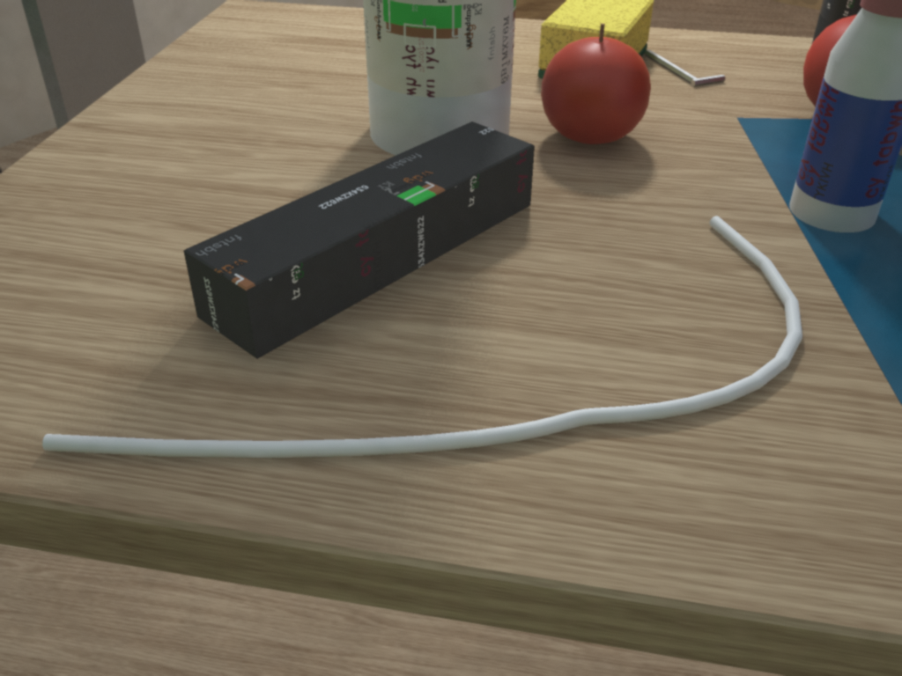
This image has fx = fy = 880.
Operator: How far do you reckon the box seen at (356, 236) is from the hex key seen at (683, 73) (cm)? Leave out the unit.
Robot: 34.9
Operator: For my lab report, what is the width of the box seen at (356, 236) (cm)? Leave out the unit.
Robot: 5.6
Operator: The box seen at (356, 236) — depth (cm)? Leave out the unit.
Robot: 38.6
